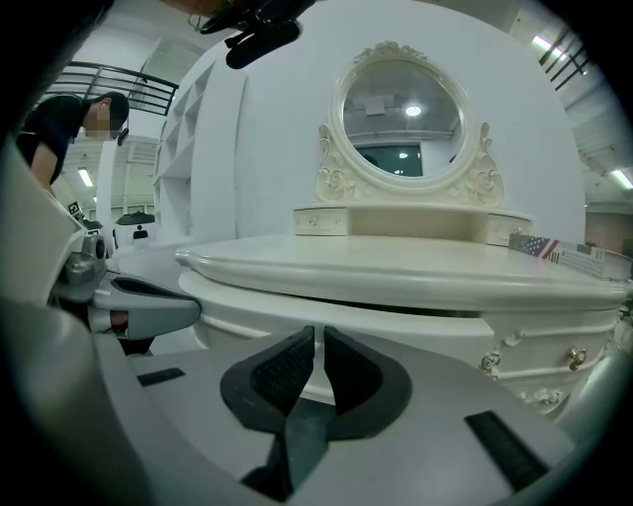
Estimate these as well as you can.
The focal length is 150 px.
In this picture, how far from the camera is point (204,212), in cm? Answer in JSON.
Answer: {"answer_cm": 58.6}
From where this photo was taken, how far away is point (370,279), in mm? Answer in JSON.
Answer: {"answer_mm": 104}
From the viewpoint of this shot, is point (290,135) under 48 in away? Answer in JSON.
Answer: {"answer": true}
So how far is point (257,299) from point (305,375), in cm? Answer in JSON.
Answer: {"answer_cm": 7.7}
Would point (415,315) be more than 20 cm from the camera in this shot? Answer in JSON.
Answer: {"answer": false}
